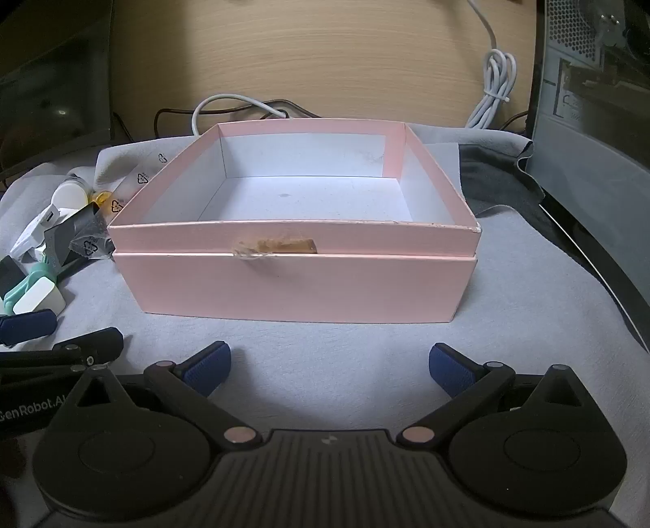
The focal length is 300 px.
Operator: Is there an open pink box in this image? True or false?
Robot: true
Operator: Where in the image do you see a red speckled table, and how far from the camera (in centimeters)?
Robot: I can't tell, because I don't see any red speckled table.
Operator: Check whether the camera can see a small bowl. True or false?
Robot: false
